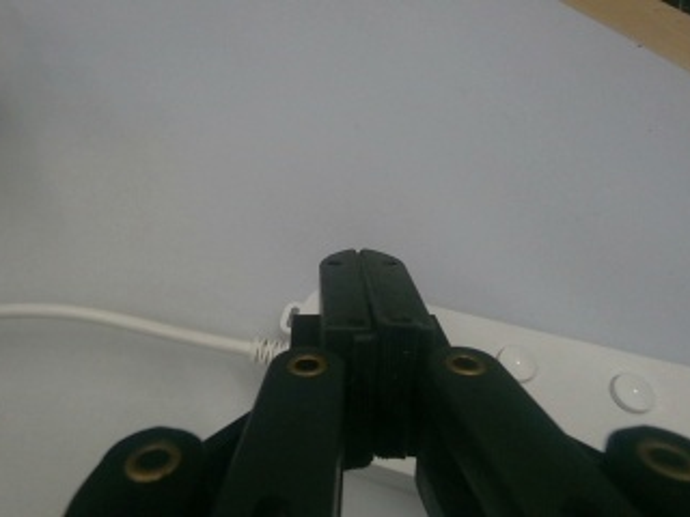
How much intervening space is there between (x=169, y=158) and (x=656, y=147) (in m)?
0.293

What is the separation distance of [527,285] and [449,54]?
0.618 feet

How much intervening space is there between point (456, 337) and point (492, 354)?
15 mm

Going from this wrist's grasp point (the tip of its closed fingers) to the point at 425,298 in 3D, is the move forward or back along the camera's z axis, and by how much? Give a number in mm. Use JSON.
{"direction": "forward", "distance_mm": 121}

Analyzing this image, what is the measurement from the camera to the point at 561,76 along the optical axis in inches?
12.96

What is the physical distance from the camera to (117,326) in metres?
0.218

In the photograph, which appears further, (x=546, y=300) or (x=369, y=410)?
(x=546, y=300)

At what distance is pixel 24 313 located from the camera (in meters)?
0.220

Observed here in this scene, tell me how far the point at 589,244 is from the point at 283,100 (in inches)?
7.97

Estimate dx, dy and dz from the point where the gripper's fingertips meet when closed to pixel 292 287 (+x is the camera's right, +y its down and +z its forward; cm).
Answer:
(-2.7, 0.8, 12.1)

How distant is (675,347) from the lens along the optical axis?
22.5cm

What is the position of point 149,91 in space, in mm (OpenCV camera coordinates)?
(-134, -115, 312)

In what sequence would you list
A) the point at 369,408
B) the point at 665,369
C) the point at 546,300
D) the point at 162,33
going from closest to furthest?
the point at 369,408 < the point at 665,369 < the point at 546,300 < the point at 162,33

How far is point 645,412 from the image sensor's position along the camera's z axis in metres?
0.177

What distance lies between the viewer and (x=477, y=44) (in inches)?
13.69

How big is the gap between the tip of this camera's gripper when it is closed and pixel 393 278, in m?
0.023

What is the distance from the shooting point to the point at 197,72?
32.4 cm

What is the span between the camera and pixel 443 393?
6.4cm

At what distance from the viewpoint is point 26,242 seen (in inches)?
9.61

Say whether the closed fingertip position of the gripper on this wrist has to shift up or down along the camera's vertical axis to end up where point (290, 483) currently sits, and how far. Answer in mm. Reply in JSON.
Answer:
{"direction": "down", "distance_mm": 16}

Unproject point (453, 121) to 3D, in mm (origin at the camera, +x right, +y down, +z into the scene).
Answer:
(68, -86, 301)

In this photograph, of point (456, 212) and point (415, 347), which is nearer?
point (415, 347)

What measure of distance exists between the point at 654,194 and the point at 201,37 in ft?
1.044

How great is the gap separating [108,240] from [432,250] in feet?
0.571

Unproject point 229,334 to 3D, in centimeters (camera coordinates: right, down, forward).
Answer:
(-5.5, 3.7, 22.0)

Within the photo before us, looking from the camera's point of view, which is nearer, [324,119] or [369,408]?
[369,408]

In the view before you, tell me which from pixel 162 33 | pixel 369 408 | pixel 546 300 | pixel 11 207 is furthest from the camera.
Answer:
pixel 162 33
